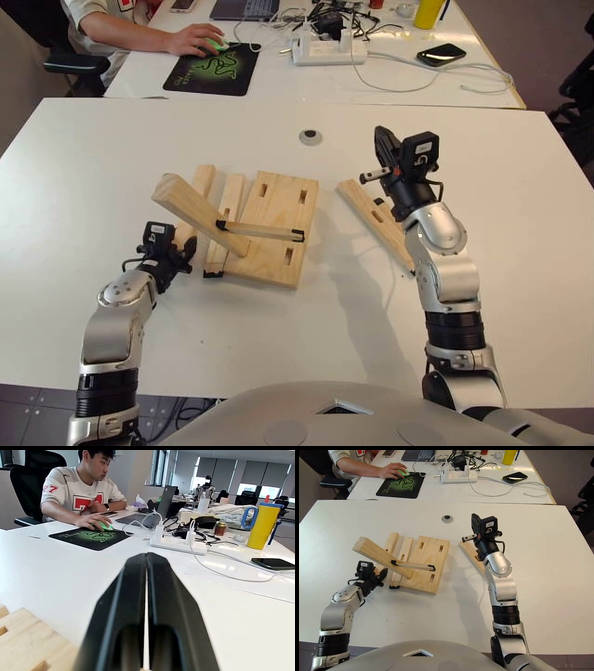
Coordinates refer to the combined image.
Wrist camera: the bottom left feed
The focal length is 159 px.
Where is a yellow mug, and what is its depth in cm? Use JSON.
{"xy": [260, 526], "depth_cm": 69.6}
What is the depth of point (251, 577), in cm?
47.0
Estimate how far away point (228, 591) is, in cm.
38.4
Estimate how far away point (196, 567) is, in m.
0.49
